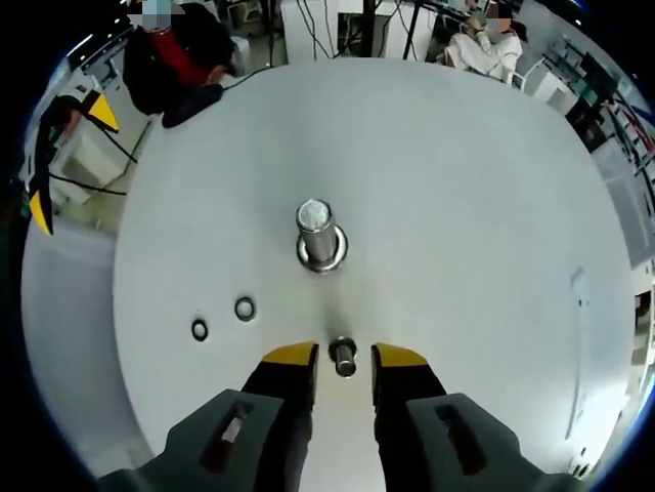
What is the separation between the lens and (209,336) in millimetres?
145

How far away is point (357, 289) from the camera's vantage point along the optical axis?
0.16 m

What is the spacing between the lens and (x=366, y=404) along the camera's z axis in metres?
0.13

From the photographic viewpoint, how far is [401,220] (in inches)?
6.81

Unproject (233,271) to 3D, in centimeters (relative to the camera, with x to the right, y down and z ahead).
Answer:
(-8.2, 1.6, 16.1)

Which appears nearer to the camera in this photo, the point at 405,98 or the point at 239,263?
the point at 239,263

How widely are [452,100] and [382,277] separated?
29.1 cm

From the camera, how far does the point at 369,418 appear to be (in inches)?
5.01

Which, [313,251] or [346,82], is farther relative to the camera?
[346,82]

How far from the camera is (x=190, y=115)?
0.22 metres

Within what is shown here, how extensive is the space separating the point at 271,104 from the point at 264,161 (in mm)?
104

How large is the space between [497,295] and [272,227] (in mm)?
206

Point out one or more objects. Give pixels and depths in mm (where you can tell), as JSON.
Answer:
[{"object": "large upright steel bolt", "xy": [319, 236], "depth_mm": 106}, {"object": "white tabletop", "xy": [461, 205], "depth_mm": 178}, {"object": "small upright steel bolt", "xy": [343, 355]}, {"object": "small steel ring washer", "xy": [244, 309]}]

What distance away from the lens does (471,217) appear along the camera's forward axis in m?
0.17

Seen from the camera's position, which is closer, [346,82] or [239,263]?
[239,263]

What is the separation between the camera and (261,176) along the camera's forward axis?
0.19 m

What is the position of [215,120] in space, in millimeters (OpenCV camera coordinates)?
(-161, -174, 220)

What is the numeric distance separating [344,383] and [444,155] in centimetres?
23.5
